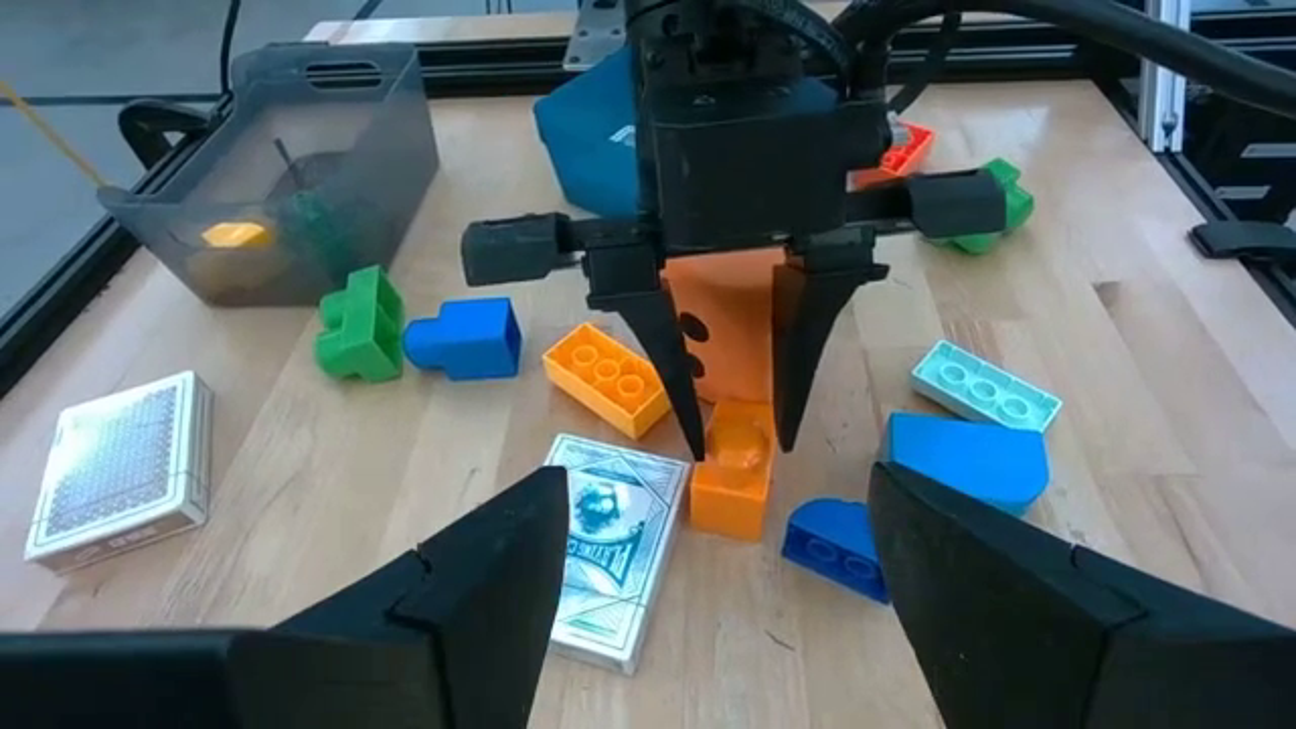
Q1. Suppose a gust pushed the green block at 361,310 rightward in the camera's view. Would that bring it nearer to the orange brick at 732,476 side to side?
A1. Yes.

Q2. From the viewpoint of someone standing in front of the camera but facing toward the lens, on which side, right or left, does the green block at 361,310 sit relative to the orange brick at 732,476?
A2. Right.

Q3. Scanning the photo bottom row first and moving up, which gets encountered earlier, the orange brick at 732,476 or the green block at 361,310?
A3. The orange brick.

